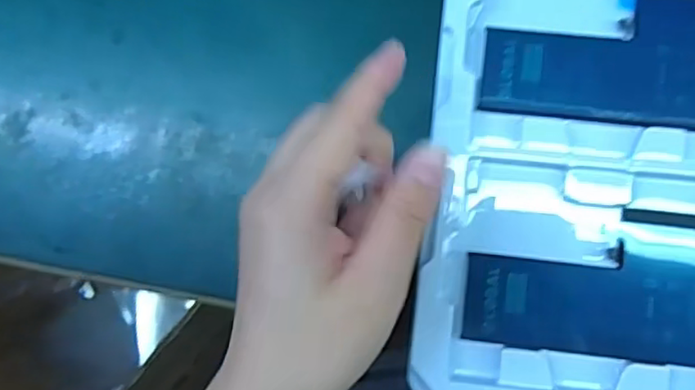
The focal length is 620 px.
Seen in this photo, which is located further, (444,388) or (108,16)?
(108,16)

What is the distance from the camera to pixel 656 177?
0.26 m

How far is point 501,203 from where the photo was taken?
0.899ft

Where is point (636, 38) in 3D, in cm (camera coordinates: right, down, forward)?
(13.1, -7.0, 26.5)

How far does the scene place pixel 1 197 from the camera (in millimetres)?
369

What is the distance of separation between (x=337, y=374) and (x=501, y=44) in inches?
6.27

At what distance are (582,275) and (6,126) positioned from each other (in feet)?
1.04

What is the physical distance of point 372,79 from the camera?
238 mm

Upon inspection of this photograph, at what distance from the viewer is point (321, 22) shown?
347 mm

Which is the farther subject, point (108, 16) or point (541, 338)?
point (108, 16)

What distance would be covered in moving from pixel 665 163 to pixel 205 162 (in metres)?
0.23

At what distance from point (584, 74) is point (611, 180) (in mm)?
49

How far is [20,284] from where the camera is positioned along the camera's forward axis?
0.93m

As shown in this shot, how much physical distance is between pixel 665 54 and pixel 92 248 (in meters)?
0.31

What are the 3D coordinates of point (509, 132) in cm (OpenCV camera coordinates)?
(7.4, -2.8, 27.2)

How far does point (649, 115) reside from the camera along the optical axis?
26.0 centimetres

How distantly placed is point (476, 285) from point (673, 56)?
13.5 centimetres

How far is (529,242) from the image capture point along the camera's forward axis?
0.27 meters

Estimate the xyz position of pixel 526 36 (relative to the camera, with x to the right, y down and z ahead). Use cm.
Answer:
(8.3, -7.2, 27.4)

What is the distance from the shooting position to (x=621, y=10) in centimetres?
26.7
